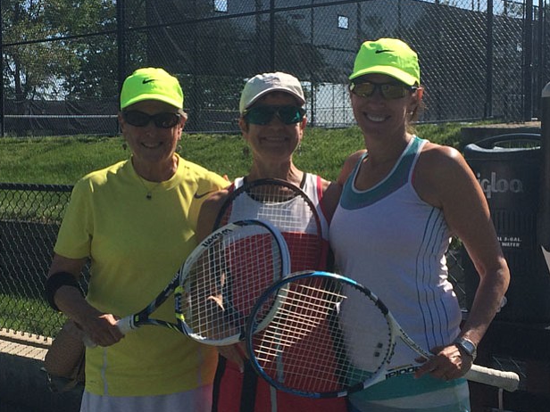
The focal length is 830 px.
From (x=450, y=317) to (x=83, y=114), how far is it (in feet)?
72.9

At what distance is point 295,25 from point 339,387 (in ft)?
31.5

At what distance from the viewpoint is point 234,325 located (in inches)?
104

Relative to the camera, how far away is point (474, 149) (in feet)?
11.7

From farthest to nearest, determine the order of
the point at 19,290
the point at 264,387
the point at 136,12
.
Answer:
the point at 136,12 > the point at 19,290 > the point at 264,387

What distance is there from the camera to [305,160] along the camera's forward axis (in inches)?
342

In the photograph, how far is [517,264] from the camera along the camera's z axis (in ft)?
11.6

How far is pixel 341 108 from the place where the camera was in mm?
11827

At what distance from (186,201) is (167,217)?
98 millimetres

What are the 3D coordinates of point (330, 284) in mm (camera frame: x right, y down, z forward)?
(170, 240, 2525)

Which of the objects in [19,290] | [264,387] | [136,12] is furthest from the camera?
[136,12]

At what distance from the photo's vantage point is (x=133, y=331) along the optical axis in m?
2.92

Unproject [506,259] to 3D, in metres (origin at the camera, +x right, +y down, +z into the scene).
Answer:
(0.99, 0.23, 3.54)

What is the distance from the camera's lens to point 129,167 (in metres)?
3.06

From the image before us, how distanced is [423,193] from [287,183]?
0.45 metres

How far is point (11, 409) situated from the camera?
5490mm

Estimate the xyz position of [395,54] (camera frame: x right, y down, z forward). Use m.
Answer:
(0.38, -0.47, 2.58)

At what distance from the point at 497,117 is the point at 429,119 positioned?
2172 millimetres

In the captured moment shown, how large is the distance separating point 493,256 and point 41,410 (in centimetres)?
387

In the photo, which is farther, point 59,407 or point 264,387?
point 59,407

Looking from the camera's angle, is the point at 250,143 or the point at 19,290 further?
the point at 19,290

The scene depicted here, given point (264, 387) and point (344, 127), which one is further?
point (344, 127)

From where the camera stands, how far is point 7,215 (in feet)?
26.3
